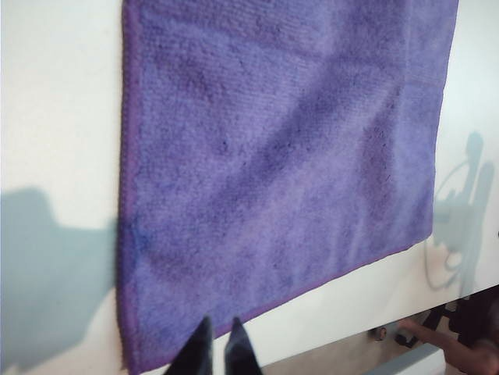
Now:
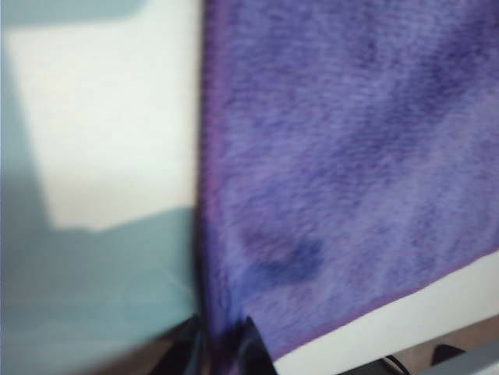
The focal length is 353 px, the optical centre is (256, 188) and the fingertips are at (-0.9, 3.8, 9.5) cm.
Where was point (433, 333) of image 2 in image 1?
[307, 346]
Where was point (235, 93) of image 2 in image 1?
[140, 169]
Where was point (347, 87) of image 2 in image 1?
[212, 165]
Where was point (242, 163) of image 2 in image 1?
[148, 208]
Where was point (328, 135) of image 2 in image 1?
[203, 193]
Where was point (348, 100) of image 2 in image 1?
[213, 172]
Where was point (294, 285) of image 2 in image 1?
[187, 293]
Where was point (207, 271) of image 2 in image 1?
[123, 277]
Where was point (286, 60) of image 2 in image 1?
[171, 151]
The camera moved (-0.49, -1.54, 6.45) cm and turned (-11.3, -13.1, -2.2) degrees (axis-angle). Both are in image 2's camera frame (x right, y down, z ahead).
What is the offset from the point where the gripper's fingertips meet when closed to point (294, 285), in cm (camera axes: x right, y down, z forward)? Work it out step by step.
Match in image 1: (187, 293)
Lens distortion: small
With the camera's turn undone = (187, 293) rotated by (11.3, 13.1, 2.2) degrees = (267, 218)
Shift in y = 218 - 285 = -67 px
Pixels from centre = 218 - 188 = 30 px
Depth = (focal length * move down - pixels from centre * move ahead) / shift = (353 * (-1.54) - 30 * 6.45) / (-67) = (-543.62 - 193.5) / (-67) = -737.12 / (-67) = 11.0 cm
Right of the camera = (x - centre x) * depth / focal length = (294 - 256) * 11.0 / 353 = 1.2 cm
Down from the camera = (y - centre y) * depth / focal length = (285 - 188) * 11.0 / 353 = 3.0 cm
Offset = (right, down, depth) - fingertips = (1.2, 3.0, 11.0) - (-0.9, 3.8, 9.5) = (2.1, -0.8, 1.5) cm
Between the fingers? no
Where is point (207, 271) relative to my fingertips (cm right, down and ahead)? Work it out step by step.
Match in image 1: (123, 277)
Lens distortion: small
With the camera's turn undone = (123, 277) rotated by (11.3, 13.1, 2.2) degrees = (210, 199)
Shift in y = 199 - 271 = -72 px
Pixels from centre = 199 - 188 = 11 px
Depth = (focal length * move down - pixels from centre * move ahead) / shift = (353 * (-1.54) - 11 * 6.45) / (-72) = (-543.62 - 70.95) / (-72) = -614.57 / (-72) = 8.5 cm
Right of the camera = (x - centre x) * depth / focal length = (207 - 256) * 8.5 / 353 = -1.2 cm
Down from the camera = (y - centre y) * depth / focal length = (271 - 188) * 8.5 / 353 = 2.0 cm
Offset = (right, down, depth) - fingertips = (-1.2, 2.0, 8.5) - (-0.9, 3.8, 9.5) = (-0.3, -1.8, -1.0) cm
Between the fingers? no
